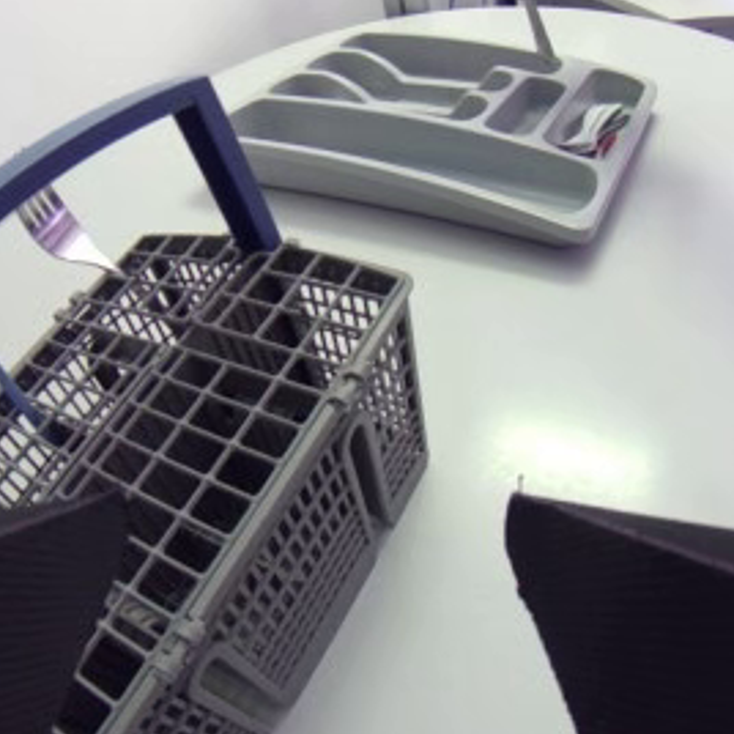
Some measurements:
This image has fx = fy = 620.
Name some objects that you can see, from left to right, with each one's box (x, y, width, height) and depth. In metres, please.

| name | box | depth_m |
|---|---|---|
| metal fork | [16, 186, 105, 88] | 0.268 |
| gray cutlery tray | [233, 33, 422, 213] | 0.461 |

